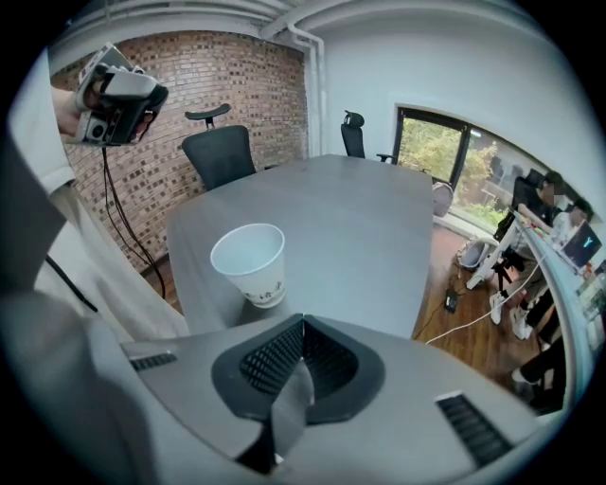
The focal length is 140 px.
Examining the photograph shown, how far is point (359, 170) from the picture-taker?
0.631 meters

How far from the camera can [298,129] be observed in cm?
187.2

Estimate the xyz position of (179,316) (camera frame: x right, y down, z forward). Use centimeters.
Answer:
(-36.0, 22.2, 30.7)

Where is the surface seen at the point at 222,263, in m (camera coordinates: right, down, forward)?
(-0.087, 0.025, 0.142)

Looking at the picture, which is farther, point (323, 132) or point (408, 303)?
point (323, 132)

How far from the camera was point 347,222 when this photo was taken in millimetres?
302

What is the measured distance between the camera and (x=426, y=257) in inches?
8.33

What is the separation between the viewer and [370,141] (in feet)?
5.199

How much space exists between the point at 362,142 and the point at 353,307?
178.7cm

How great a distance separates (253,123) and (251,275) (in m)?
2.023

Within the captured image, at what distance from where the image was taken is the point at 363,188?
1.468ft

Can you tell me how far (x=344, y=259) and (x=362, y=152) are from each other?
1609 millimetres

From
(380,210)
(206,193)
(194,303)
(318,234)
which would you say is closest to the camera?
(194,303)

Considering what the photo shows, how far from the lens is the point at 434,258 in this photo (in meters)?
1.104

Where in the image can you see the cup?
(251,264)

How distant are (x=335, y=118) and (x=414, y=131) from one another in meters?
1.071

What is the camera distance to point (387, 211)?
1.081ft

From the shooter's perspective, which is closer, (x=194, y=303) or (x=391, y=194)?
(x=194, y=303)
